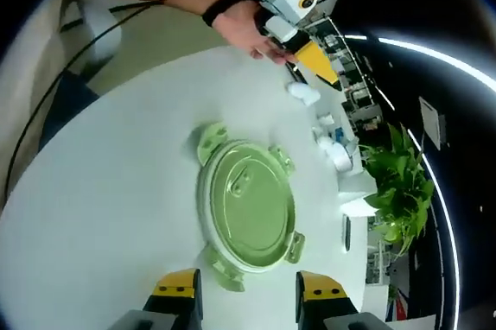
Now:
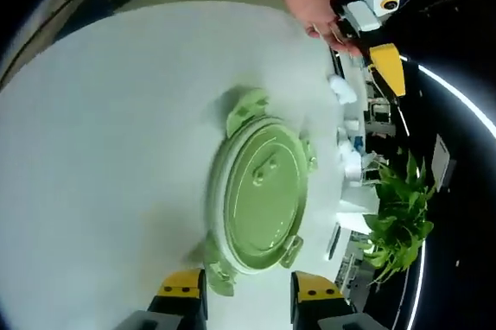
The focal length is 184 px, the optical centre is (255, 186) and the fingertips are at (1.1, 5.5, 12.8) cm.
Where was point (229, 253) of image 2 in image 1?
[230, 256]
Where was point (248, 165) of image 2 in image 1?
[226, 183]
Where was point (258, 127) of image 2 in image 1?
[225, 151]
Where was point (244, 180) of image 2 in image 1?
[226, 195]
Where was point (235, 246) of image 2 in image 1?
[234, 249]
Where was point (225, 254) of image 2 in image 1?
[225, 256]
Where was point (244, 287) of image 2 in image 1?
[254, 282]
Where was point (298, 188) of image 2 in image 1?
[282, 191]
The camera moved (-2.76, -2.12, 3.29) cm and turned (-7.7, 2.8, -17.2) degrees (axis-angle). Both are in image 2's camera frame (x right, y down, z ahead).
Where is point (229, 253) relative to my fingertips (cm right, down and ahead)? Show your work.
Same point in image 1: (230, 256)
Lens distortion: small
Corrected for the turn = (230, 256) rotated by (7.7, -2.8, 17.2) degrees = (207, 218)
Parallax in y = 218 - 253 = -35 px
Pixels from centre = 218 - 186 = 32 px
Depth = (focal length × move down - pixels from centre × move ahead) / parallax = (184 × (-2.12) - 32 × 3.29) / (-35) = (-390.08 - 105.28) / (-35) = -495.36 / (-35) = 14.2 cm
Right of the camera ≈ -2.1 cm
Down from the camera ≈ 5.4 cm
Offset = (right, down, depth) - fingertips = (-2.1, 5.4, 14.2) - (1.1, 5.5, 12.8) = (-3.2, -0.1, 1.4) cm
Is that point where the fingertips would close? maybe
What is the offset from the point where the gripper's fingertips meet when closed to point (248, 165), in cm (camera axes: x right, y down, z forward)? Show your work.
Same point in image 1: (226, 183)
Lens distortion: small
Corrected for the turn = (226, 183) rotated by (7.7, -2.8, 17.2) degrees = (222, 148)
Parallax in x = 222 - 248 = -26 px
Pixels from centre = 222 - 255 = -33 px
Depth = (focal length × move right - pixels from centre × move ahead) / parallax = (184 × (-2.76) - (-33) × 3.29) / (-26) = (-507.84 - (-108.57)) / (-26) = -399.27 / (-26) = 15.4 cm
Right of the camera = (x - centre x) × depth / focal length = (248 - 255) × 15.4 / 184 = -0.6 cm
Down from the camera = (y - centre y) × depth / focal length = (165 - 186) × 15.4 / 184 = -1.8 cm
Offset = (right, down, depth) - fingertips = (-0.6, -1.8, 15.4) - (1.1, 5.5, 12.8) = (-1.7, -7.3, 2.6) cm
Is that point where the fingertips would close? no
